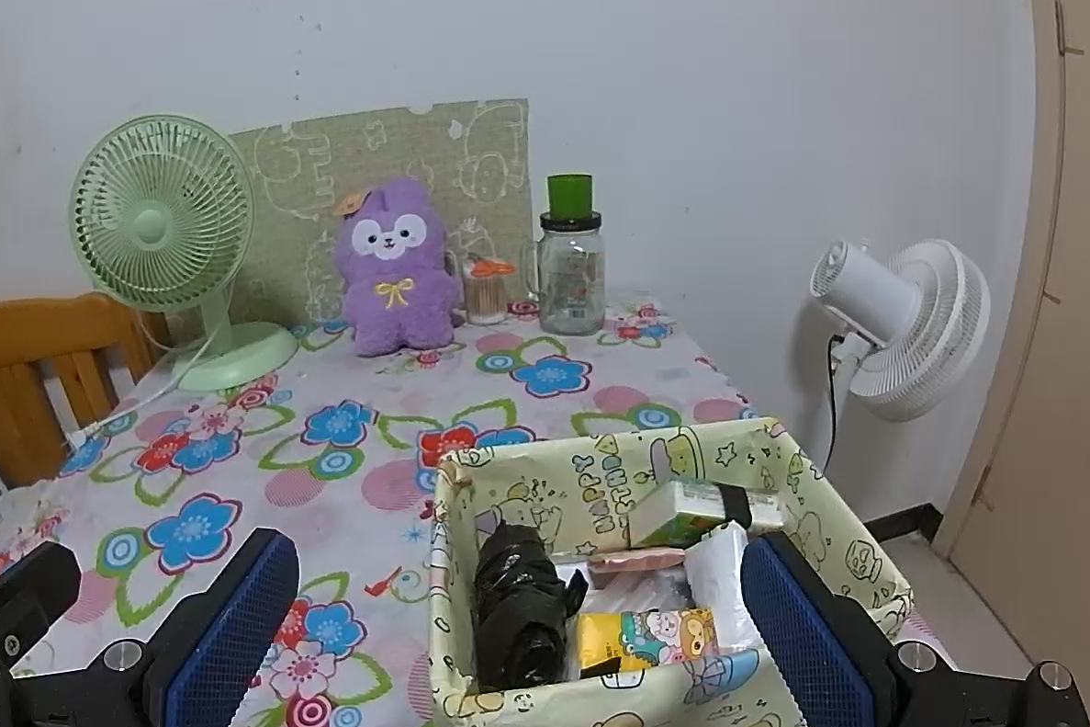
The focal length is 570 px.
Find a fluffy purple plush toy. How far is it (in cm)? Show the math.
Pixel: (402, 293)
Edges: (342, 275), (443, 258)
Apparent span = √((443 - 342)² + (275 - 258)²) = 102 px
Physical span ≈ 12.5 cm
Distance = focal length · physical span / apparent span = 570 · 12.5 / 102 = 69.9 cm
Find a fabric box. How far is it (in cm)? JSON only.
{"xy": [622, 725], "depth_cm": 16.6}
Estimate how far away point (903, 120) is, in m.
0.72
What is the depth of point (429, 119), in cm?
67.6
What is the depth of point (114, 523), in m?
0.38
